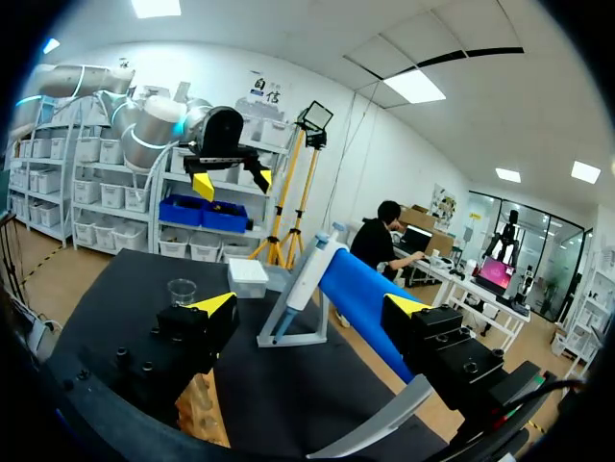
Input: Find the difference in distance from the camera, the point at x=275, y=243 versus the point at x=225, y=389. I need it in feet. Answer in a sentence.
Output: Behind the point at x=225, y=389, at a greater camera distance, sits the point at x=275, y=243, by 5.3 feet.
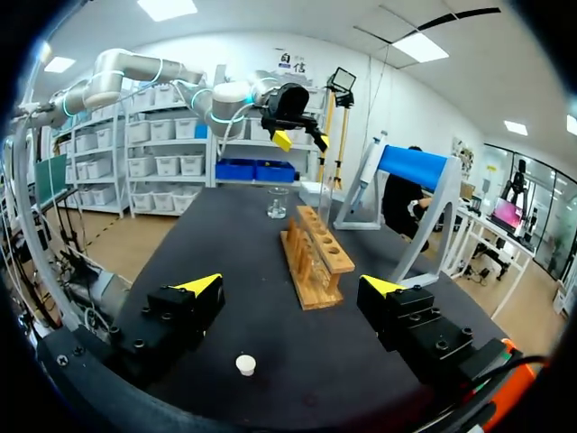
Input: Find the difference in distance from the camera, the point at x=419, y=94 versus the point at x=316, y=60. I need it in feet. Answer in a sentence.
Output: Behind the point at x=316, y=60, at a greater camera distance, sits the point at x=419, y=94, by 1.3 feet.
